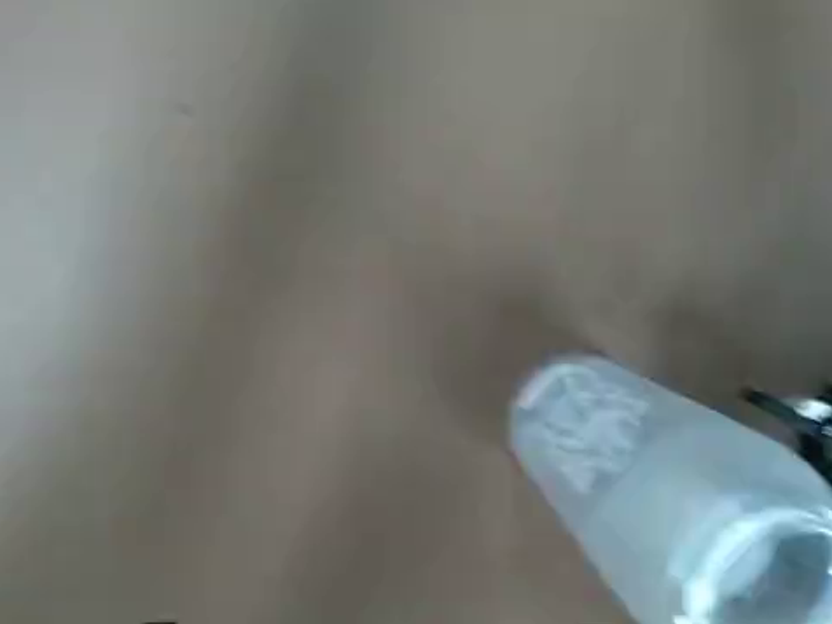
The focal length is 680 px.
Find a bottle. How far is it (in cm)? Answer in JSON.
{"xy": [724, 544], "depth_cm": 23.7}
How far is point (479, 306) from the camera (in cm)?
42.6
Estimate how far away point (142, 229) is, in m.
0.399
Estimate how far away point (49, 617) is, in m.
0.447
